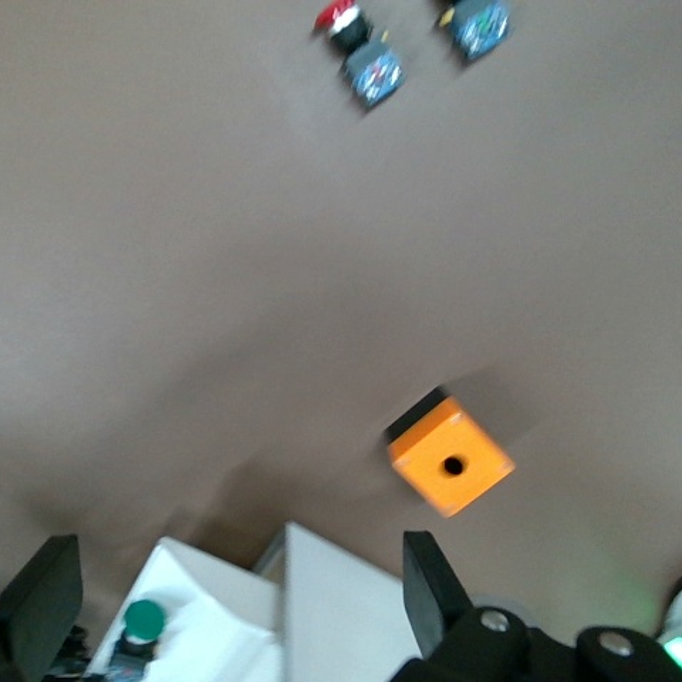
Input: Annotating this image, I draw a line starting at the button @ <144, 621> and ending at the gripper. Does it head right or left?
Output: Right.
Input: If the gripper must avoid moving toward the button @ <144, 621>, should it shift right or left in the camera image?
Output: Right.
